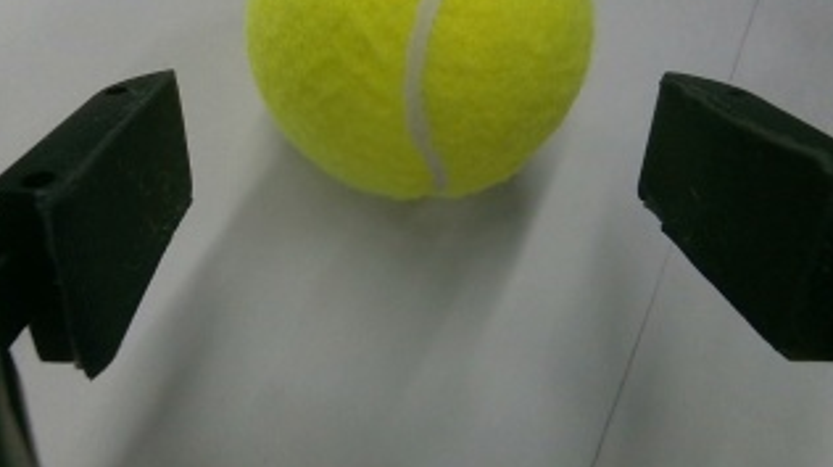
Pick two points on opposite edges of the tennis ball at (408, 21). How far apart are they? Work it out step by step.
True span ≈ 5.9 cm
Edges: (249, 21), (591, 21)
Span in the image = 591 − 249 = 342 px
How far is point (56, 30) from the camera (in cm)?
14.2
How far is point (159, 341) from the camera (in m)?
0.11
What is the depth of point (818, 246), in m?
0.07
